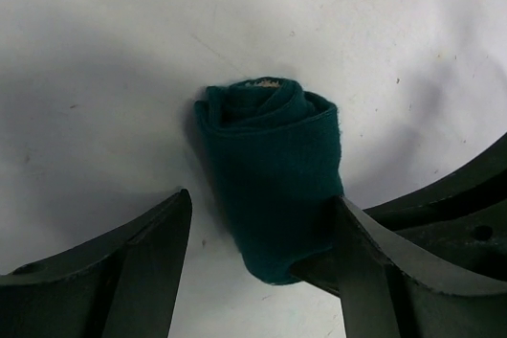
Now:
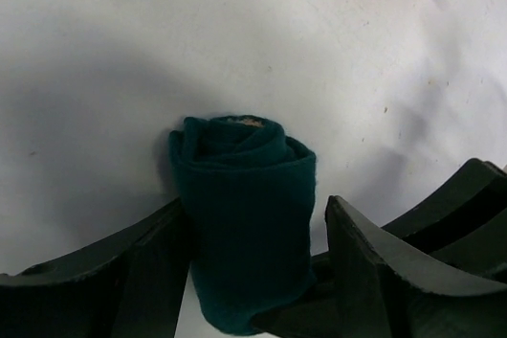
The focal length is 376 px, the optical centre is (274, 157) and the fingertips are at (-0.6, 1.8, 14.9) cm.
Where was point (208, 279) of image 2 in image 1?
[247, 233]
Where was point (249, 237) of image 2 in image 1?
[280, 192]
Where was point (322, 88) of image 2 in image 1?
[340, 55]
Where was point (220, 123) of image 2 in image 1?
[239, 89]
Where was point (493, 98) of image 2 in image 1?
[497, 73]
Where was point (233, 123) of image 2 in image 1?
[252, 87]
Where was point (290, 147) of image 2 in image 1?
[310, 102]
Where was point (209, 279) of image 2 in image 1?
[248, 233]
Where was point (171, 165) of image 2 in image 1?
[201, 132]
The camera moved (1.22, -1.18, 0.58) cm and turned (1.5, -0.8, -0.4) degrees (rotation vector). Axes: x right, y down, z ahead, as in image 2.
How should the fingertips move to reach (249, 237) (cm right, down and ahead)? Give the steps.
Same point in image 1: (280, 192)
Lens distortion: small
Corrected for the turn = (280, 192) rotated by (-1.5, 0.8, 0.4) degrees = (285, 202)
Parallax in x = 285 - 249 = 36 px
Pixels from centre = 285 - 274 = 11 px
Depth = (focal length × move right - pixels from centre × move ahead) / parallax = (376 × 1.22 - 11 × 0.58) / 36 = (458.72 - 6.38) / 36 = 452.34 / 36 = 12.6 cm
Right of the camera = (x - centre x) × depth / focal length = (249 - 274) × 12.6 / 376 = -0.8 cm
Down from the camera = (y - centre y) × depth / focal length = (237 - 157) × 12.6 / 376 = 2.7 cm
Offset = (right, down, depth) - fingertips = (-0.8, 2.7, 12.6) - (-0.6, 1.8, 14.9) = (-0.2, 0.9, -2.3) cm
Between the fingers? maybe
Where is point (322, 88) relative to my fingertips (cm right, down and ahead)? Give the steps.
Same point in image 1: (340, 55)
Lens distortion: small
Corrected for the turn = (340, 55) rotated by (-1.5, 0.8, 0.4) degrees = (346, 66)
Parallax in x = 346 - 322 = 24 px
Pixels from centre = 346 - 274 = 72 px
Depth = (focal length × move right - pixels from centre × move ahead) / parallax = (376 × 1.22 - 72 × 0.58) / 24 = (458.72 - 41.76) / 24 = 416.96 / 24 = 17.4 cm
Right of the camera = (x - centre x) × depth / focal length = (322 - 274) × 17.4 / 376 = 2.2 cm
Down from the camera = (y - centre y) × depth / focal length = (88 - 157) × 17.4 / 376 = -3.2 cm
Offset = (right, down, depth) - fingertips = (2.2, -3.2, 17.4) - (-0.6, 1.8, 14.9) = (2.8, -5.0, 2.5) cm
Between the fingers? no
